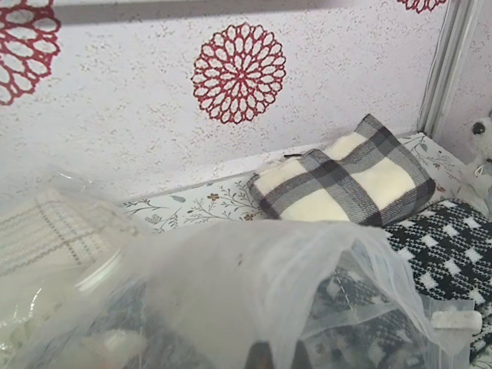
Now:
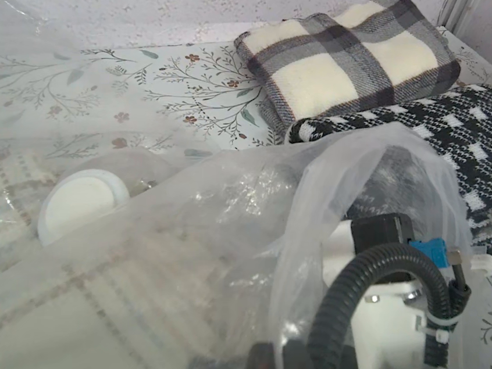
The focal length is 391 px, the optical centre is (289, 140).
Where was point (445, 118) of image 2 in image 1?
[423, 239]
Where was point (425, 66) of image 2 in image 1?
[404, 189]
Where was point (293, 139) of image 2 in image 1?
hidden
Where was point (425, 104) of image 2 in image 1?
[407, 227]
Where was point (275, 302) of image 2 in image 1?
moved
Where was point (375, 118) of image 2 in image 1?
hidden
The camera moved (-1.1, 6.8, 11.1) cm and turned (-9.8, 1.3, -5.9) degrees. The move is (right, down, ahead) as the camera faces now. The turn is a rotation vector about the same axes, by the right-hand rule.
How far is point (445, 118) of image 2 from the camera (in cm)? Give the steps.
Same point in image 1: (423, 239)
Lens distortion: small, but non-square pixels can throw off triangulation
Estimated depth ≈ 40.7 cm
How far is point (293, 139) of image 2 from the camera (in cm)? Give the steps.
Same point in image 1: hidden, so can't triangulate
Estimated depth ≈ 39.4 cm
